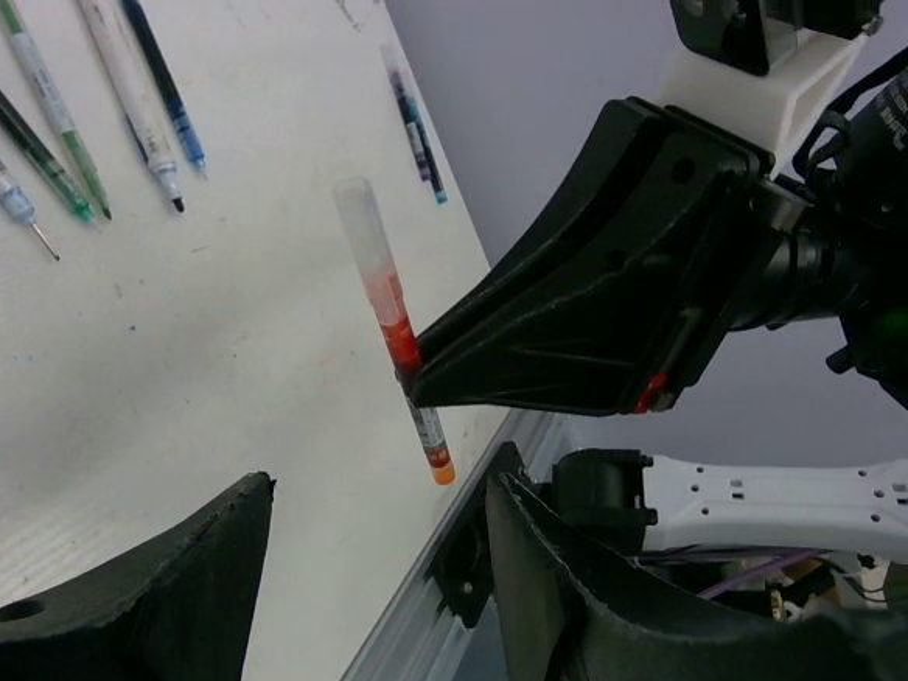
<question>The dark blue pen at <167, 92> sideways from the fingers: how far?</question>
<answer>14.0 centimetres to the left</answer>
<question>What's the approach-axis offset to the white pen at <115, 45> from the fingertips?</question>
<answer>approximately 27.4 centimetres</answer>
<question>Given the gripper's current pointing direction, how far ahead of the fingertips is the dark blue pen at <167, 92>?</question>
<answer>approximately 28.5 centimetres</answer>
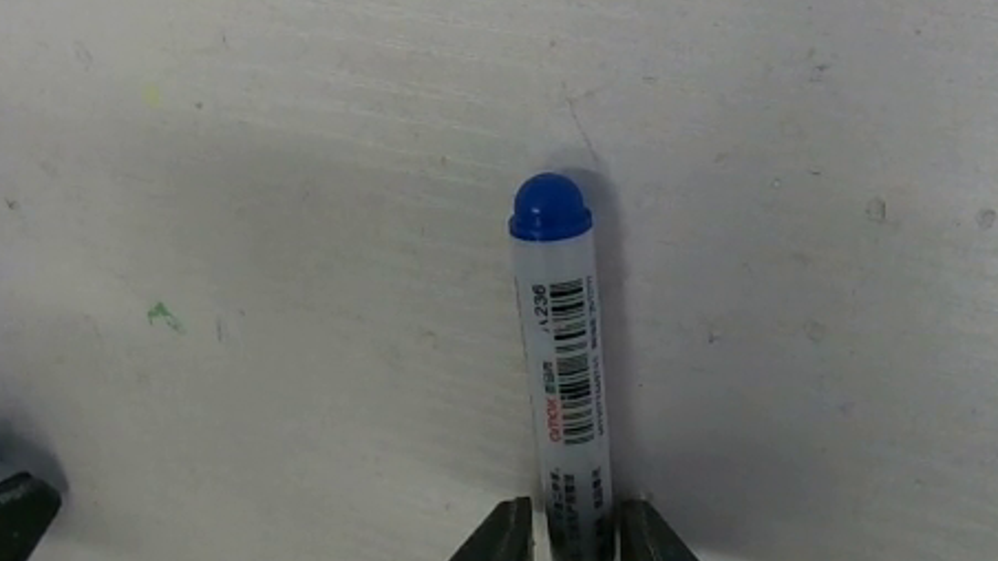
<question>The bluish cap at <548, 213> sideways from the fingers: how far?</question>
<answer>0.3 centimetres to the left</answer>
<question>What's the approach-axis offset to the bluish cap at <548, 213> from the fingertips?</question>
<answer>approximately 0.8 centimetres</answer>
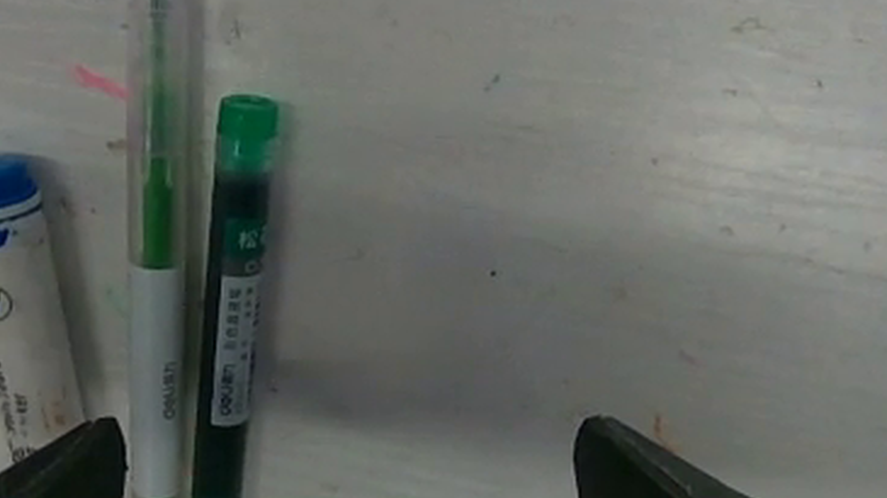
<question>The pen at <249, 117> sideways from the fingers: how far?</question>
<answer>1.6 centimetres to the left</answer>
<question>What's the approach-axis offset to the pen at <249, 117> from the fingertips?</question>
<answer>approximately 3.7 centimetres</answer>
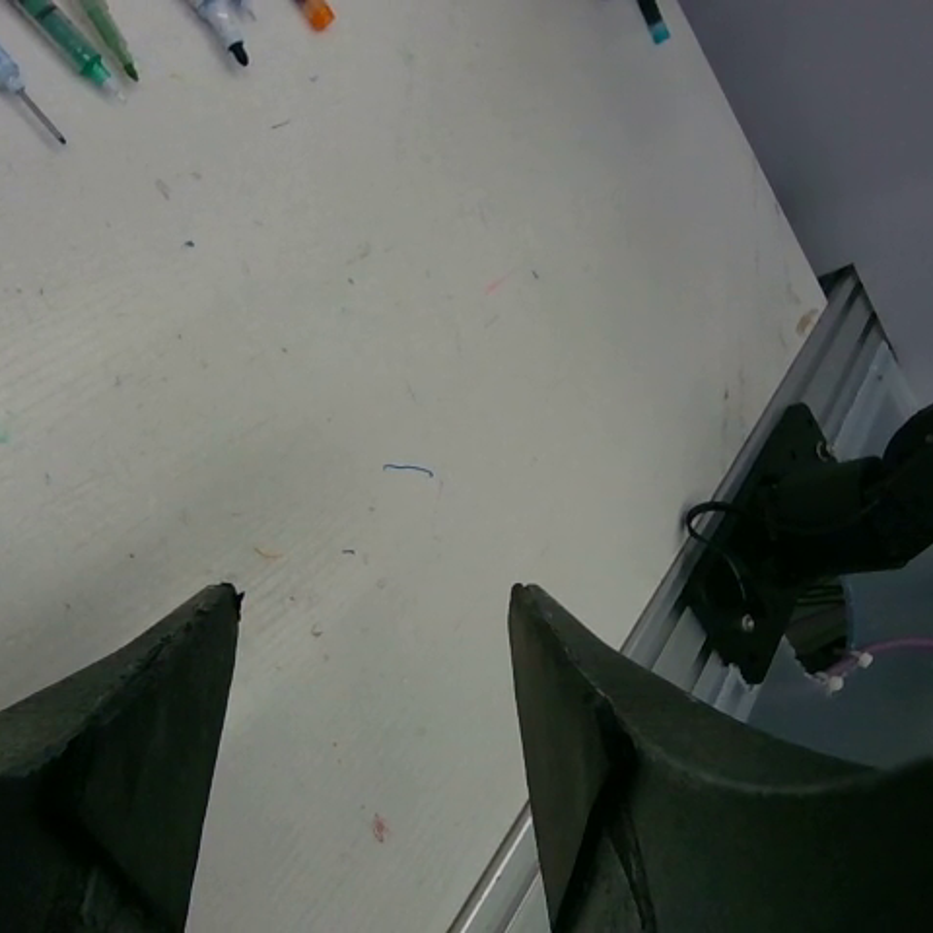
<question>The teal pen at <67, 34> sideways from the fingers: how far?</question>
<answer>10.6 centimetres to the left</answer>
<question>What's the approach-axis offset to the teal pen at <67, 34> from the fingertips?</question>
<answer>approximately 18.5 centimetres</answer>
